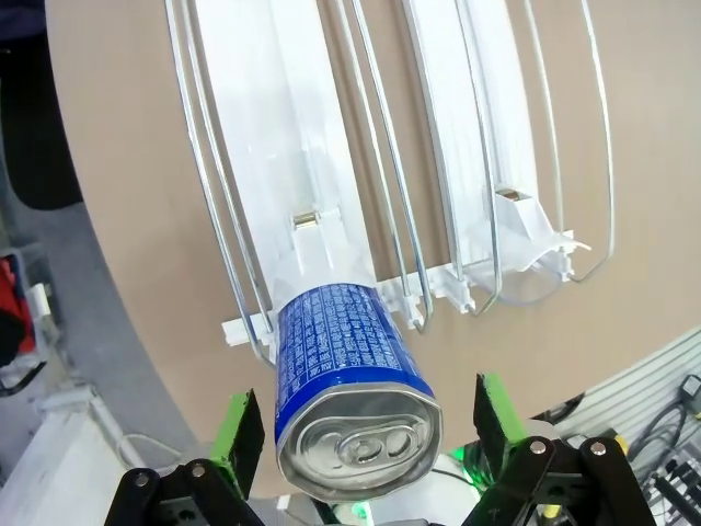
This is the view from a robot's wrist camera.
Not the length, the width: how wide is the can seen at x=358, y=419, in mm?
It measures about 47 mm.

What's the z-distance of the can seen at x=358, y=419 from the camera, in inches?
4.2 in, roughly.

